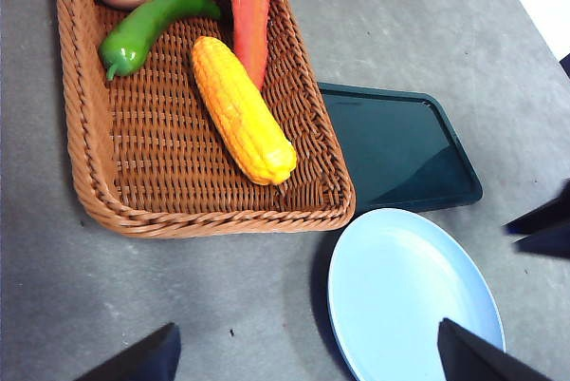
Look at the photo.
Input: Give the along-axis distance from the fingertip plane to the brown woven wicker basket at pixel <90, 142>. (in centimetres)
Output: Approx. 14.6 cm
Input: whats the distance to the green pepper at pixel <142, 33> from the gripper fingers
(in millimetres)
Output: Approx. 308 mm
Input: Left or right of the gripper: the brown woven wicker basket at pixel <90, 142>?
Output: Left
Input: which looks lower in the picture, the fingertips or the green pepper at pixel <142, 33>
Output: The fingertips
